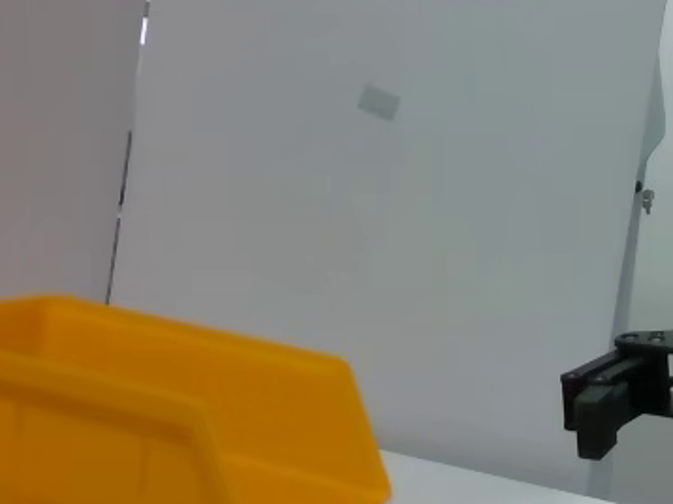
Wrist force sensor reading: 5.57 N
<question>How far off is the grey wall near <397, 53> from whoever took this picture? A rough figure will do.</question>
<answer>Roughly 0.88 meters</answer>
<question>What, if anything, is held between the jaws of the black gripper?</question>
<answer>Nothing visible.</answer>
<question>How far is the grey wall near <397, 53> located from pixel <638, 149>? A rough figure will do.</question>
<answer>Roughly 0.20 meters</answer>
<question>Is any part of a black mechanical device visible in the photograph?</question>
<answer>Yes, it is.</answer>
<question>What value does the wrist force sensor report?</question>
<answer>5.57 N</answer>
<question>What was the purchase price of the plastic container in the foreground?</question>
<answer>The photograph cannot show that.</answer>
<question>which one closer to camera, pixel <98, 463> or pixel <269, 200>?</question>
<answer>Pixel <98, 463></answer>
